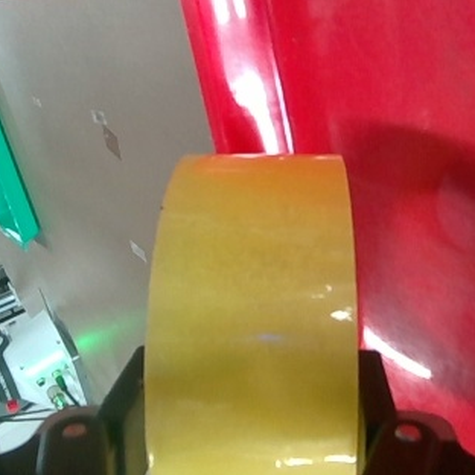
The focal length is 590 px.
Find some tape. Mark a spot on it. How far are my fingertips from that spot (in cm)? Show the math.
Where the fingertips would meet: pixel (261, 381), depth ≈ 16.4 cm
Tape: pixel (250, 332), depth ≈ 13.4 cm
Forward = object depth - fingertip depth = 13.4 - 16.4 = -3.0 cm
Right of the fingertips ≈ -0.1 cm
Down from the fingertips ≈ -2.2 cm
Distance = √(forward² + right² + down²) = √((-3.0)² + (-0.1)² + (-2.2)²) = 3.7 cm
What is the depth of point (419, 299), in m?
0.240
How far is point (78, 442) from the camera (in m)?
0.112
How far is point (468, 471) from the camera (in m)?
0.110
